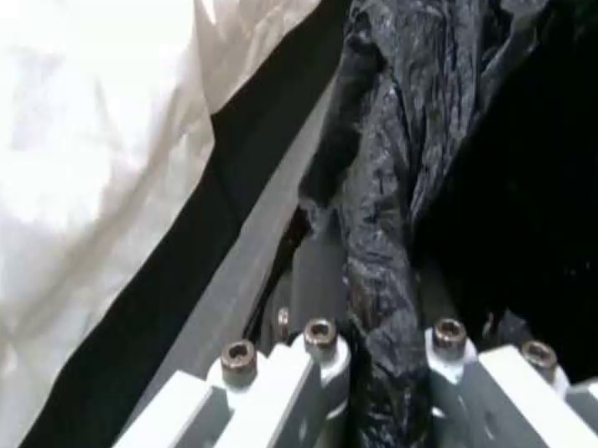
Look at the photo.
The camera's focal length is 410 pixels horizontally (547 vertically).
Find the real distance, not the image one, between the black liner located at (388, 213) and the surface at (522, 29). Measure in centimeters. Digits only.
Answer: 5.8
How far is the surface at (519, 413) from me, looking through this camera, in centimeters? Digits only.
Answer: 6.8
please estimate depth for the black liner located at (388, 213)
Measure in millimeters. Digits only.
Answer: 104
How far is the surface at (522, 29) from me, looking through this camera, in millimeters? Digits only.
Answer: 114
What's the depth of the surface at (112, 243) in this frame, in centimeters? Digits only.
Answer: 32.2
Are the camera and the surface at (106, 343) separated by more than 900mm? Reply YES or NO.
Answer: NO
